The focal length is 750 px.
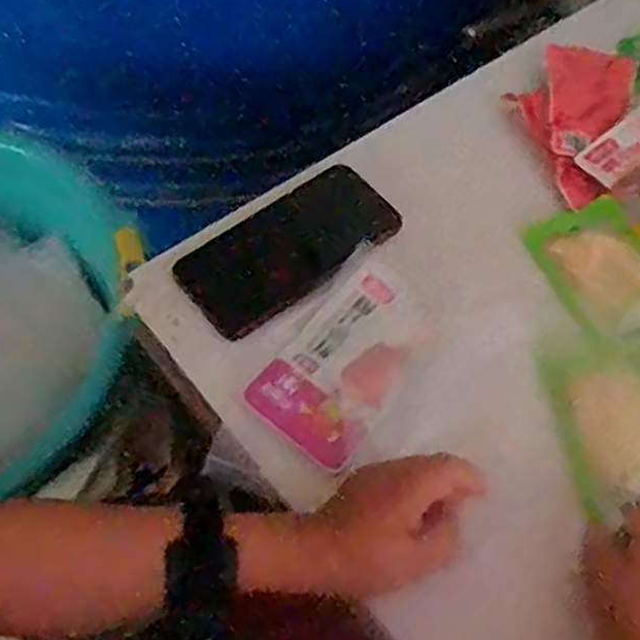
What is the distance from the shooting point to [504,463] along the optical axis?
477 mm

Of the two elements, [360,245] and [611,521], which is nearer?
[611,521]

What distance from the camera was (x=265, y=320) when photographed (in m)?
0.532

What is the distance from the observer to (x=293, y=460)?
480mm

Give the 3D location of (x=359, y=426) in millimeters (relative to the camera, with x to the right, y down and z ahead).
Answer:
(25, 69, 489)

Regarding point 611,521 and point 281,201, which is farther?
point 281,201

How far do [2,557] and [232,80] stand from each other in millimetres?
612

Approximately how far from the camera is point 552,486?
1.539 ft

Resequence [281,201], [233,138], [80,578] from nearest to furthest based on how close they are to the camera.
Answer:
1. [80,578]
2. [281,201]
3. [233,138]

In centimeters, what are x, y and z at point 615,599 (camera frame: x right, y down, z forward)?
(16.7, 15.7, 42.4)

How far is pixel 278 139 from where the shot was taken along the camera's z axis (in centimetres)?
93.3

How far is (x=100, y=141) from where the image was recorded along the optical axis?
0.856 meters

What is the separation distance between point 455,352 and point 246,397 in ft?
0.474

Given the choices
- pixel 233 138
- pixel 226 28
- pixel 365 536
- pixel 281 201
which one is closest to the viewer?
pixel 365 536

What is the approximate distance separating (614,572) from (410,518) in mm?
126

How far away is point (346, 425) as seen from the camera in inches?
19.27

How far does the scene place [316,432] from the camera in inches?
19.21

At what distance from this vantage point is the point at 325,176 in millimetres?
576

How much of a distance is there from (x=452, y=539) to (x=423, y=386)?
113 millimetres

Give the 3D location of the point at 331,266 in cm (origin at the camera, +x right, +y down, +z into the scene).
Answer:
(0.8, -3.9, 54.4)

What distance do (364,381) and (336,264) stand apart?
93mm

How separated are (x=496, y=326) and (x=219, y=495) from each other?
0.222 meters

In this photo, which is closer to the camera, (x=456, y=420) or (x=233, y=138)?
(x=456, y=420)
